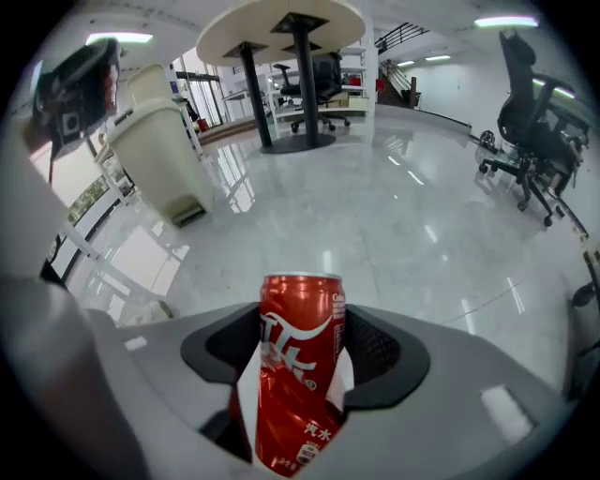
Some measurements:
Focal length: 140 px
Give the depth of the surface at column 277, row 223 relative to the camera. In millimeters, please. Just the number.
372
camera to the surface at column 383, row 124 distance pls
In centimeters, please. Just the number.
152.1
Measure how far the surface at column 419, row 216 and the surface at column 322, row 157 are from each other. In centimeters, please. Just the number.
53.7
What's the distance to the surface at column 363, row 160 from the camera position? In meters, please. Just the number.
0.589
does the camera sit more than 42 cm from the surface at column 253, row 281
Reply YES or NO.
NO.
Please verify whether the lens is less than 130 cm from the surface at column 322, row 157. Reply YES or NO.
YES.
